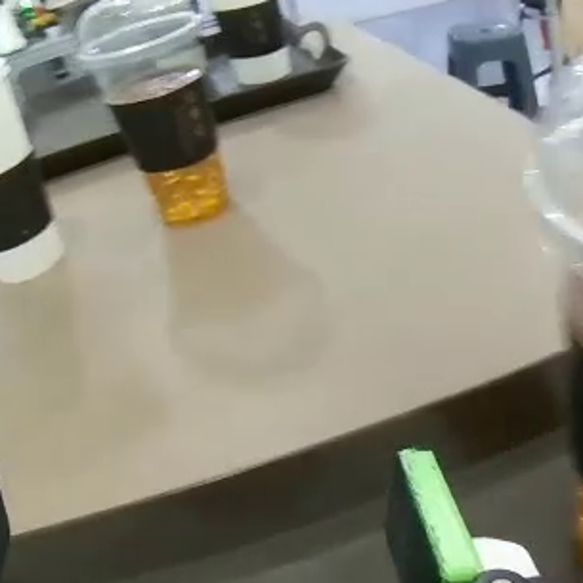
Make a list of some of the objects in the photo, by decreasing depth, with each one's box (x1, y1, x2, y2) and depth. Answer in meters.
- gray stool: [447, 23, 537, 119], 2.194 m
- black tray: [36, 21, 348, 180], 0.757 m

